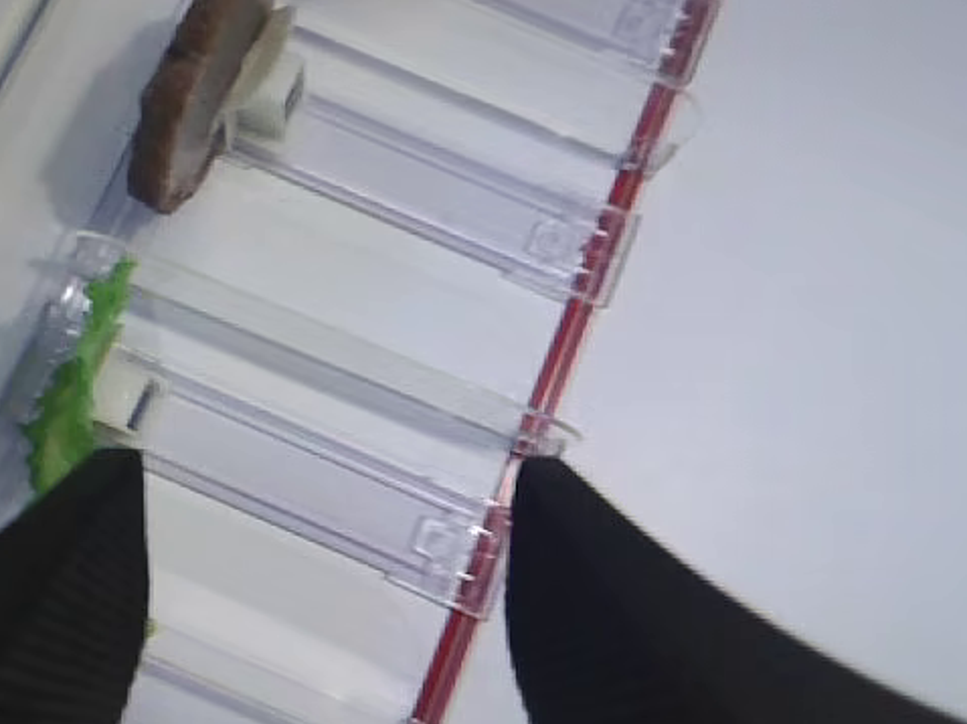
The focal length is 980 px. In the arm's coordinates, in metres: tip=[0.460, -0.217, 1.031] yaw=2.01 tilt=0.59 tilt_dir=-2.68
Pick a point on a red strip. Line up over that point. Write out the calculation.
Red strip: at (656, 110)
Spot straight below the gripper: (342, 509)
Gap right in the picture ≈ 0.121 m
Gap up in the picture ≈ 0.154 m
Picture right, in the arm's axes = (cos(yaw), sin(yaw)) = (cos(2.01), sin(2.01)) = (-0.425, 0.905)
Picture up, in the arm's axes = (-sin(yaw), cos(yaw)) = (-0.905, -0.425)
Move = gap right * picture right + gap up * picture up = 0.121 * (-0.425, 0.905) + 0.154 * (-0.905, -0.425) = (-0.191, 0.044) m
New position = tip + move = (0.460, -0.217) + (-0.191, 0.044) = (0.269, -0.173) m
Distance to move = sqrt((-0.191)^2 + 0.044^2) = 0.196 m
Lined up already (within 0.02 m)? 0.196 >= 0.02, so no
